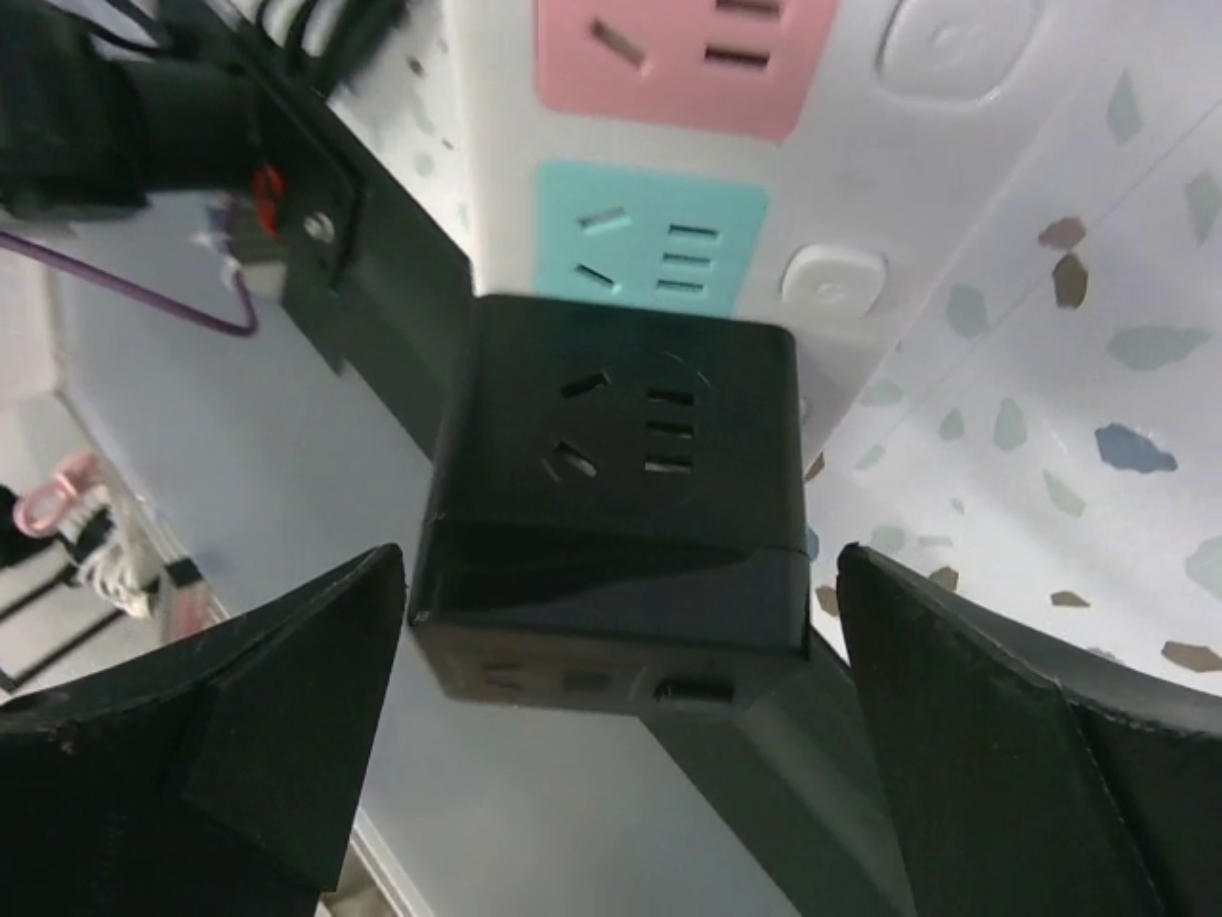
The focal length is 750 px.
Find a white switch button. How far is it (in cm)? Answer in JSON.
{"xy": [948, 48], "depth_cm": 8.5}
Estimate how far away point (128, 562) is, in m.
0.952
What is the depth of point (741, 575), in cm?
10.8
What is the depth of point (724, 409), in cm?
11.9
